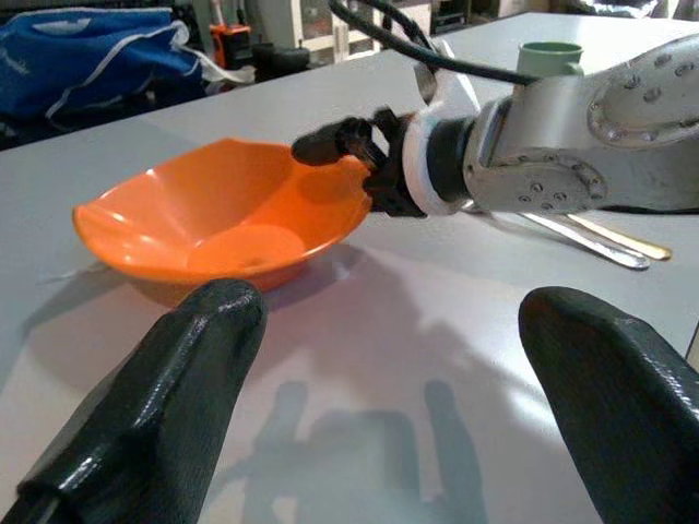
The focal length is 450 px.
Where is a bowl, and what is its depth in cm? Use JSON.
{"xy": [218, 218], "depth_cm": 35.3}
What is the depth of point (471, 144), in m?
0.223
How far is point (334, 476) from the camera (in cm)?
19.2
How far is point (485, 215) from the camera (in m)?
0.368
